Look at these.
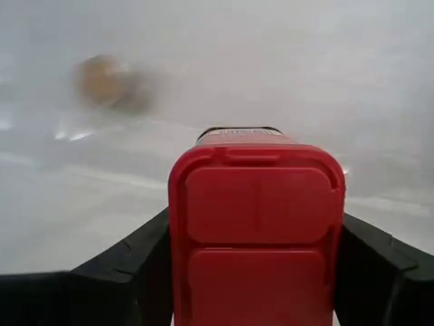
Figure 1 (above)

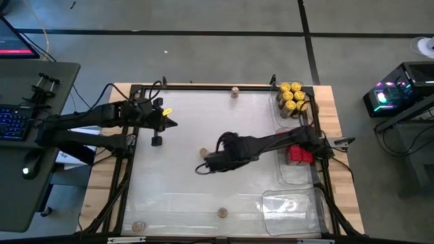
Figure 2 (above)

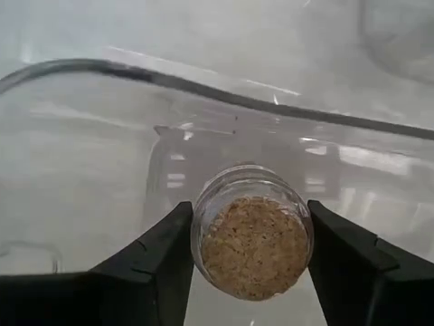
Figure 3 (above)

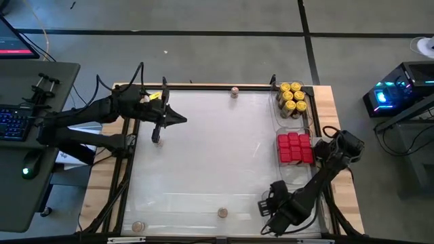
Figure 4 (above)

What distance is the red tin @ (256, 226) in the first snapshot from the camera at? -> Around 8.2 cm.
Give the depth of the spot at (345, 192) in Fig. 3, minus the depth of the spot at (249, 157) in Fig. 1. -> 8.3 cm.
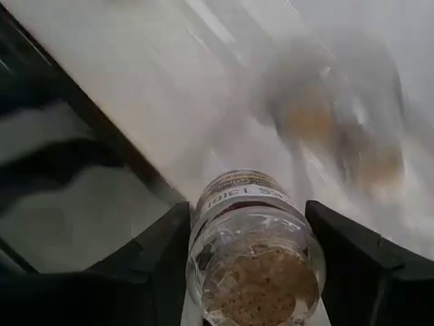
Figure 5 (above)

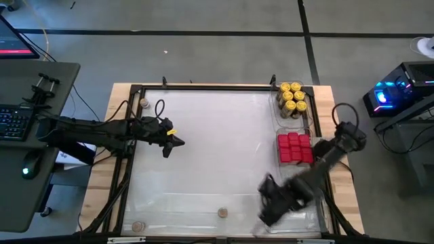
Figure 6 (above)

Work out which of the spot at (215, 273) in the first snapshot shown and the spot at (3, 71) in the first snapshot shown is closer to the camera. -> The spot at (215, 273) in the first snapshot shown.
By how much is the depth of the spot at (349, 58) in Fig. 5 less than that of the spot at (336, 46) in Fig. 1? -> 3.7 cm.
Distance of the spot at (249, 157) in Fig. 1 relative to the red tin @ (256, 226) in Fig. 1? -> Around 1.9 cm.
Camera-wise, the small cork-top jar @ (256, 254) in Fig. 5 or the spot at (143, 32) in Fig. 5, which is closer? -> The small cork-top jar @ (256, 254) in Fig. 5.
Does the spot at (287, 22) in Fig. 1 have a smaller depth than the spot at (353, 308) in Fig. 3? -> No.
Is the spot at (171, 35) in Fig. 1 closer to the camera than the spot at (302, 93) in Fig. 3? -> No.
